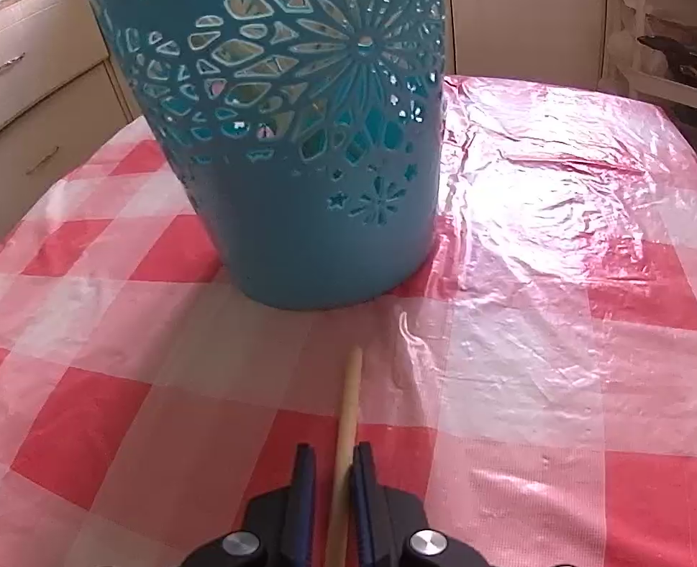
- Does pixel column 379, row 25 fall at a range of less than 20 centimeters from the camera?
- Yes
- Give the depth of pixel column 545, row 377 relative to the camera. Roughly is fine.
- 14 centimeters
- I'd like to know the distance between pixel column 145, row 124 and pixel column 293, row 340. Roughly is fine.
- 34 centimeters
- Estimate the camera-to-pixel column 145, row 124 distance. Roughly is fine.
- 39 centimeters
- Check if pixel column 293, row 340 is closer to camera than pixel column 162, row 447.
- No
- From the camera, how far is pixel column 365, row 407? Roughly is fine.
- 14 centimeters
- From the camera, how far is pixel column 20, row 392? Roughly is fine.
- 17 centimeters
